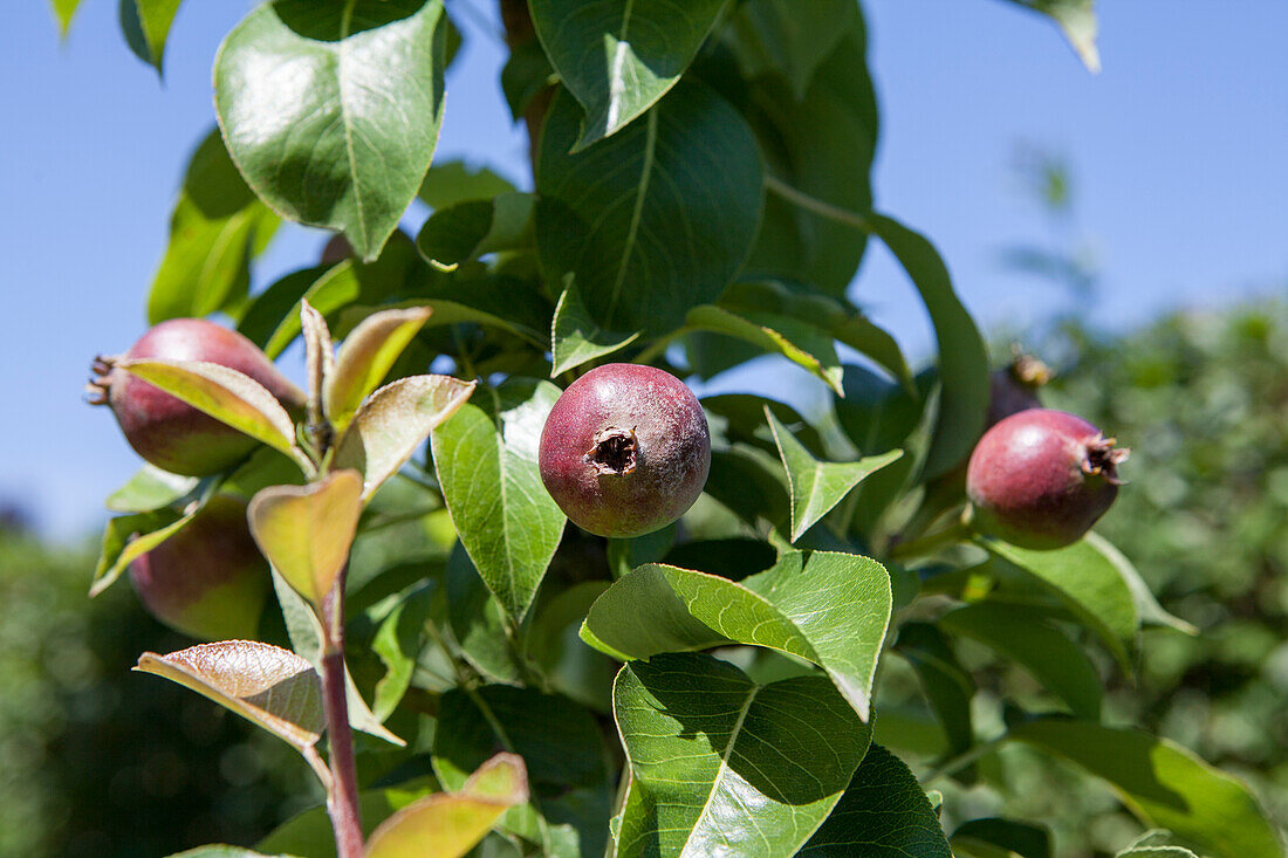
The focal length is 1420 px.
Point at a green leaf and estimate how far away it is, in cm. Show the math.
Location: (756, 613)
Edge pixels: (591, 609), (888, 618)
Apparent span = √((888 − 591)² + (618 − 609)²) = 297 px
Actual span ≈ 6.1 cm
Depth = focal length × actual span / apparent span = 1420 × 6.1 / 297 = 29.2 cm
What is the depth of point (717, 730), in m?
0.302
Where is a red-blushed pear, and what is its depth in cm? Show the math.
Location: (176, 417)
Edge pixels: (90, 400), (294, 385)
Apparent span = √((294 − 90)² + (400 − 385)²) = 205 px
Actual span ≈ 5.1 cm
Depth = focal length × actual span / apparent span = 1420 × 5.1 / 205 = 35.3 cm
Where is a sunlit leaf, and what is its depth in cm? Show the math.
Location: (397, 424)
Edge pixels: (337, 466), (452, 378)
Apparent span = √((452 − 337)² + (466 − 378)²) = 145 px
Actual span ≈ 2.9 cm
Depth = focal length × actual span / apparent span = 1420 × 2.9 / 145 = 28.4 cm
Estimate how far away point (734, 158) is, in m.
0.381
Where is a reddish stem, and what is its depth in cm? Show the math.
Location: (340, 730)
Edge pixels: (337, 578), (348, 857)
Apparent span = √((348 − 337)² + (857 − 578)²) = 279 px
Actual span ≈ 5.2 cm
Depth = focal length × actual span / apparent span = 1420 × 5.2 / 279 = 26.5 cm
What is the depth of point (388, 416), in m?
0.280
